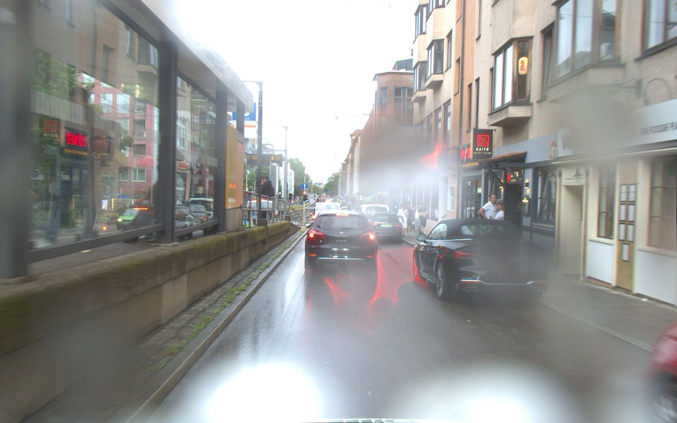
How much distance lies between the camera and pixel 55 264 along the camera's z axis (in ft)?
15.1

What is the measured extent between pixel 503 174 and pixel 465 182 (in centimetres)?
585

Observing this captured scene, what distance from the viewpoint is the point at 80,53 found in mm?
7759

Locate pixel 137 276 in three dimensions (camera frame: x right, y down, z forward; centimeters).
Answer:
(-196, 62, 541)

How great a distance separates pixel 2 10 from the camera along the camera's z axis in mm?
3494

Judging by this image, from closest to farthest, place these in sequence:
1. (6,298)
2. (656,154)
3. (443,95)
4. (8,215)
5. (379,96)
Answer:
(6,298) < (8,215) < (656,154) < (443,95) < (379,96)

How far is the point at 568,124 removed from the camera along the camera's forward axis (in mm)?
13684

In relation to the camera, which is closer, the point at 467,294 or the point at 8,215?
the point at 8,215

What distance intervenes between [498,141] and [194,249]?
46.5 feet

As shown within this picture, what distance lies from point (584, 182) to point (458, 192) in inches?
470

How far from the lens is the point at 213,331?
21.6 ft

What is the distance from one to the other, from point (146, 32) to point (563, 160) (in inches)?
415

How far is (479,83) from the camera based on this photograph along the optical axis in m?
22.2

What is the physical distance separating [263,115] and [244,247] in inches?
228

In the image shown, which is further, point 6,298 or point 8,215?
point 8,215

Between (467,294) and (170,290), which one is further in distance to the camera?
(467,294)

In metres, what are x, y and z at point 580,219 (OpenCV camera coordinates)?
(5.73, 0.27, 13.79)

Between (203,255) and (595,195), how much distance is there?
8562 mm

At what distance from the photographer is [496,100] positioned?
60.2ft

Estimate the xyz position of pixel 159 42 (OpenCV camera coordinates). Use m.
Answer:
(-2.28, -1.95, 7.04)

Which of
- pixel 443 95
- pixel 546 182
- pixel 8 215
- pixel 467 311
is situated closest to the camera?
pixel 8 215

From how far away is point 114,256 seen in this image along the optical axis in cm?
594

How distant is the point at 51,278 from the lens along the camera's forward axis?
390 centimetres
